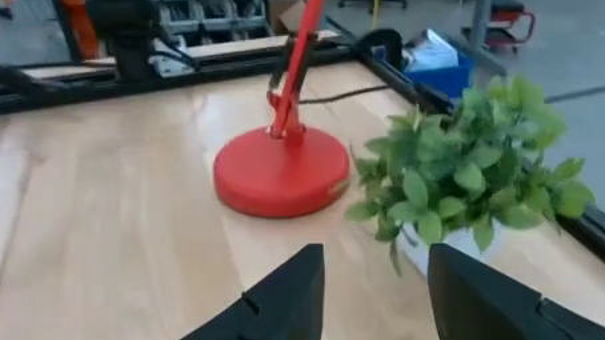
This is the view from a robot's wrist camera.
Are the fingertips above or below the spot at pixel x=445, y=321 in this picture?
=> above
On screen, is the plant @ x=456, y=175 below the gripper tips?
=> no
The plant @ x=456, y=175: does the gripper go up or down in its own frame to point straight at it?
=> down
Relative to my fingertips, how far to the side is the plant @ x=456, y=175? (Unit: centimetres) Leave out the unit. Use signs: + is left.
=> -6.4
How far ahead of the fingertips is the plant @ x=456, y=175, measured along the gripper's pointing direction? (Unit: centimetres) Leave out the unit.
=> 15.2
